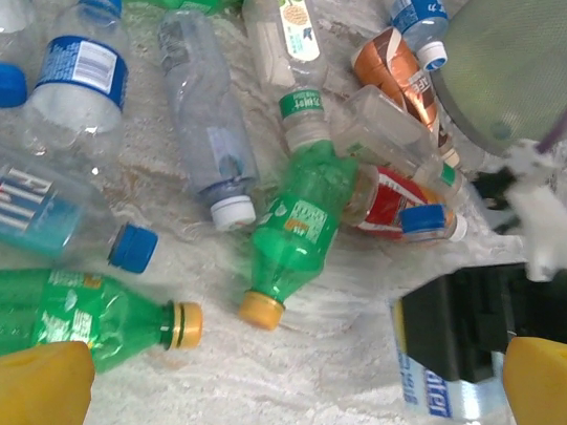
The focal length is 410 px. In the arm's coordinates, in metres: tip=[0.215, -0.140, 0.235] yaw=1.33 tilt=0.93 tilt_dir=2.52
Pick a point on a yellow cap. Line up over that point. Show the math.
Yellow cap: pixel (260, 310)
Where the gripper would land: (149, 373)
Error right in the image ≈ 0.063 m
Error up in the image ≈ 0.041 m
Image right, in the arm's axes = (cos(yaw), sin(yaw)) = (cos(1.33), sin(1.33)) = (0.238, 0.971)
Image up, in the arm's axes = (-sin(yaw), cos(yaw)) = (-0.971, 0.238)
Move = error right * image right + error up * image up = 0.063 * (0.238, 0.971) + 0.041 * (-0.971, 0.238) = (-0.025, 0.071) m
Goal = tip + move = (0.215, -0.140) + (-0.025, 0.071) = (0.190, -0.069) m
Distance to move = sqrt((-0.025)^2 + 0.071^2) = 0.075 m
Lined up already (within 0.02 m)? 0.075 >= 0.02, so no
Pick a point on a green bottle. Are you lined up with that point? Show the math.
Green bottle: pixel (292, 238)
Where the gripper would land: (149, 373)
Error right in the image ≈ 0.081 m
Error up in the image ≈ 0.091 m
Image right, in the arm's axes = (cos(yaw), sin(yaw)) = (cos(1.33), sin(1.33)) = (0.238, 0.971)
Image up, in the arm's axes = (-sin(yaw), cos(yaw)) = (-0.971, 0.238)
Move = error right * image right + error up * image up = 0.081 * (0.238, 0.971) + 0.091 * (-0.971, 0.238) = (-0.069, 0.100) m
Goal = tip + move = (0.215, -0.140) + (-0.069, 0.100) = (0.146, -0.040) m
Distance to move = sqrt((-0.069)^2 + 0.100^2) = 0.121 m
Lined up (within 0.02 m)? 0.121 >= 0.02, so no
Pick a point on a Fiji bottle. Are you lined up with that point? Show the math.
Fiji bottle: pixel (8, 197)
Where the gripper would land: (149, 373)
Error right in the image ≈ -0.097 m
Error up in the image ≈ 0.090 m
Image right, in the arm's axes = (cos(yaw), sin(yaw)) = (cos(1.33), sin(1.33)) = (0.238, 0.971)
Image up, in the arm's axes = (-sin(yaw), cos(yaw)) = (-0.971, 0.238)
Move = error right * image right + error up * image up = -0.097 * (0.238, 0.971) + 0.090 * (-0.971, 0.238) = (-0.110, -0.073) m
Goal = tip + move = (0.215, -0.140) + (-0.110, -0.073) = (0.105, -0.213) m
Distance to move = sqrt((-0.110)^2 + (-0.073)^2) = 0.132 m
Lined up (within 0.02 m)? 0.132 >= 0.02, so no
